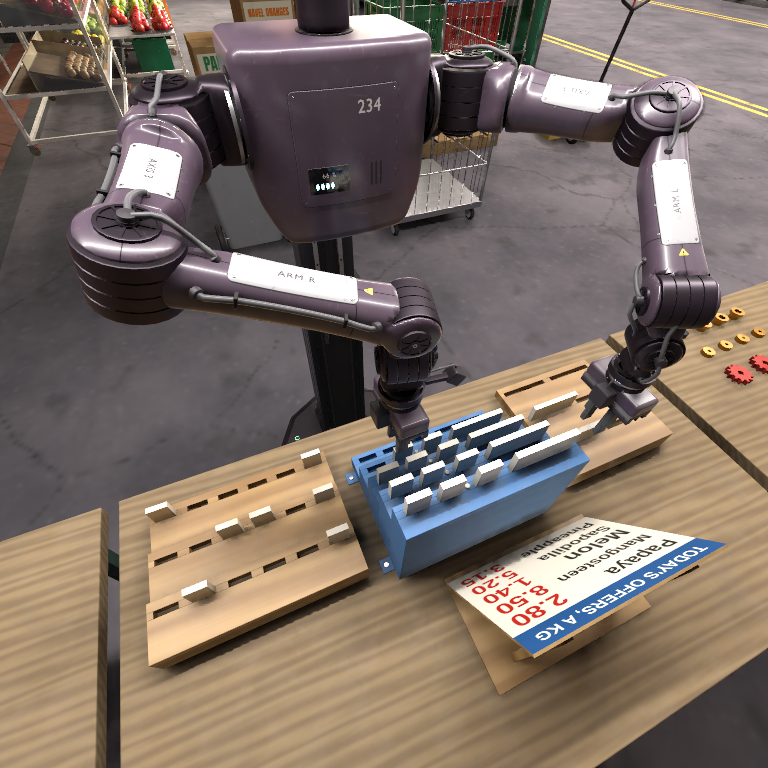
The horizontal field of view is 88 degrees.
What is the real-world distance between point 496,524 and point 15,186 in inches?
178.25

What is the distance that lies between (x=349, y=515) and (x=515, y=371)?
54.1 cm

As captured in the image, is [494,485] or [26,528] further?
[26,528]

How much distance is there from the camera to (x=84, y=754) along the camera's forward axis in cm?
54.5

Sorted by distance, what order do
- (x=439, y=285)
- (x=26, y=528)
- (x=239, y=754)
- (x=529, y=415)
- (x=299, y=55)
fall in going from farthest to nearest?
(x=439, y=285), (x=26, y=528), (x=529, y=415), (x=239, y=754), (x=299, y=55)

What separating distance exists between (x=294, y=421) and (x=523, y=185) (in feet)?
9.989

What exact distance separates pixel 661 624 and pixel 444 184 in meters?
3.056

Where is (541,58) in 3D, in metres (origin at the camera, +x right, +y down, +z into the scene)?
(2.431, -5.023, 6.141)

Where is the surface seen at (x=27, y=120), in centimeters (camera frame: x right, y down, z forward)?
(-376.0, -277.9, 419.8)

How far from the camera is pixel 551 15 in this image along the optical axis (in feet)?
27.685

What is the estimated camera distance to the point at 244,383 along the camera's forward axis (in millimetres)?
1989

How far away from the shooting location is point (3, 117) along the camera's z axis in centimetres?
424.3

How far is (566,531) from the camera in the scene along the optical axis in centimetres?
72.0

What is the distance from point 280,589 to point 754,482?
3.116ft

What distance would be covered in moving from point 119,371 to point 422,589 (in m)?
1.995

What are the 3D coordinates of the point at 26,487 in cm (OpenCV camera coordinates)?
(-146.2, 42.3, 162.7)

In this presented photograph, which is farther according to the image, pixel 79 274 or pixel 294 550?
pixel 294 550

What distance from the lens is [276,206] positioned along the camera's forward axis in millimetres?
638

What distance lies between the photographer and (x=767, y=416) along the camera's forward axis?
92.1 centimetres

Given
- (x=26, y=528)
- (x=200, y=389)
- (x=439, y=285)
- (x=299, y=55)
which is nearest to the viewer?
(x=299, y=55)

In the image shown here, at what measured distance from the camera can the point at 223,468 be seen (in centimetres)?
81.9

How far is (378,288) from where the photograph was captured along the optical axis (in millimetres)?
442

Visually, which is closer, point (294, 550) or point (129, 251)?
point (129, 251)
